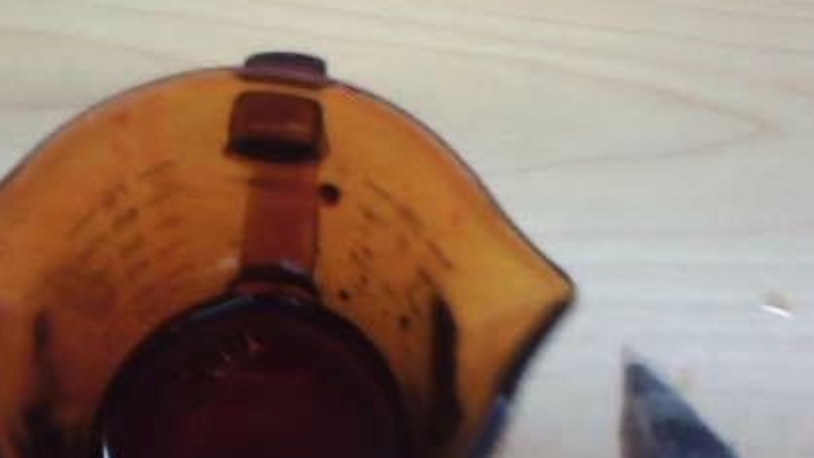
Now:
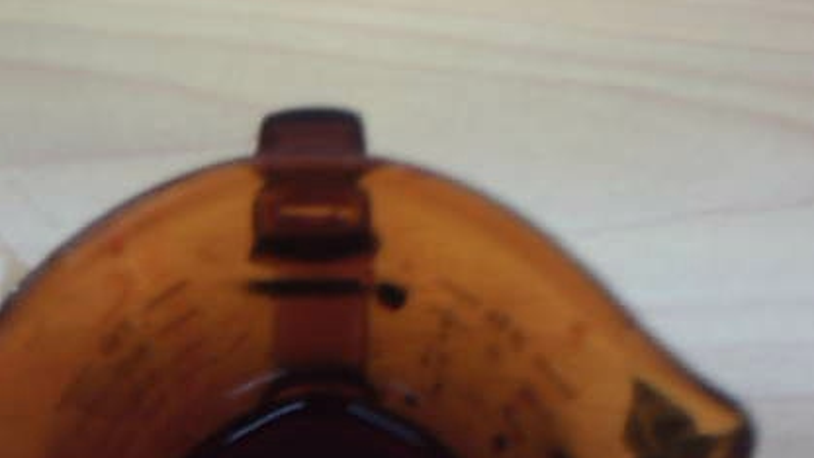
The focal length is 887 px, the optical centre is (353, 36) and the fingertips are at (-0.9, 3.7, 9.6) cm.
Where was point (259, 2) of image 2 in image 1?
out of view
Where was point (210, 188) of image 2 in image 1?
[202, 85]
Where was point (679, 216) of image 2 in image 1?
[563, 162]
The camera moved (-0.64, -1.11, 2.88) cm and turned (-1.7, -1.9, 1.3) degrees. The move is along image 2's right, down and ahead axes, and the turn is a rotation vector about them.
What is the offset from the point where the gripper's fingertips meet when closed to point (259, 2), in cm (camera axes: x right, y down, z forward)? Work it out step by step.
Same point in image 1: out of view, so can't triangulate
Estimated depth ≈ 18.7 cm
Right of the camera = (x - centre x) × depth / focal length = (259 - 353) × 18.7 / 887 = -2.0 cm
Down from the camera = (y - centre y) × depth / focal length = (2 - 36) × 18.7 / 887 = -0.7 cm
From the fingertips = (right, down, depth) - fingertips = (-2.0, -0.7, 18.7) - (-0.9, 3.7, 9.6) = (-1.1, -4.4, 9.1) cm
If I closed now, would that point be between the fingertips? no
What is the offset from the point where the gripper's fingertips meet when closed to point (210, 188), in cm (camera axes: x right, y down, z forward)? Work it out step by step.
Same point in image 1: (202, 85)
Lens distortion: small
Corrected for the turn = (202, 85) rotated by (1.7, 1.9, -1.3) degrees = (233, 62)
Disparity in y = 62 - 188 = -126 px
Pixels from centre = 62 - 36 = 26 px
Depth = (focal length × move down - pixels from centre × move ahead) / disparity = (887 × (-1.11) - 26 × 2.88) / (-126) = (-984.57 - 74.88) / (-126) = -1059.45 / (-126) = 8.4 cm
Right of the camera = (x - centre x) × depth / focal length = (210 - 353) × 8.4 / 887 = -1.4 cm
Down from the camera = (y - centre y) × depth / focal length = (188 - 36) × 8.4 / 887 = 1.4 cm
From the fingertips = (right, down, depth) - fingertips = (-1.4, 1.4, 8.4) - (-0.9, 3.7, 9.6) = (-0.5, -2.3, -1.2) cm
If I closed now, would that point be between the fingertips? no
